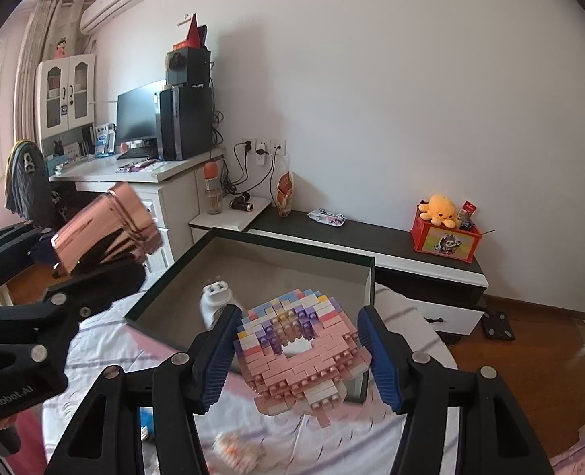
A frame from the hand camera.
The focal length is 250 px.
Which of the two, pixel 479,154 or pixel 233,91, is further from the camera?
Pixel 233,91.

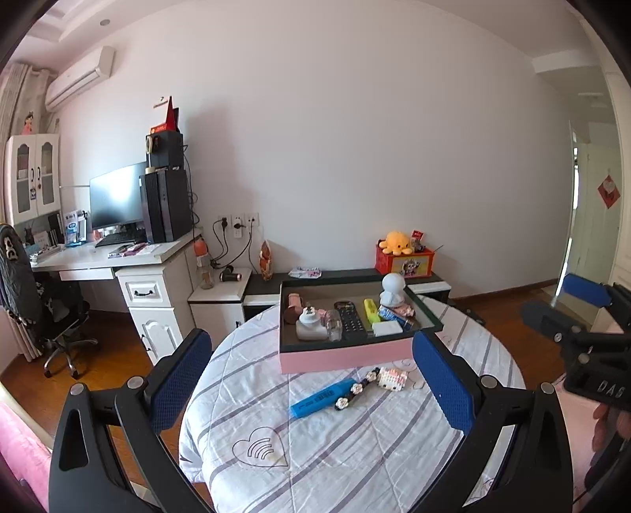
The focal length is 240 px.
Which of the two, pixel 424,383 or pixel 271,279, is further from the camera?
Pixel 271,279.

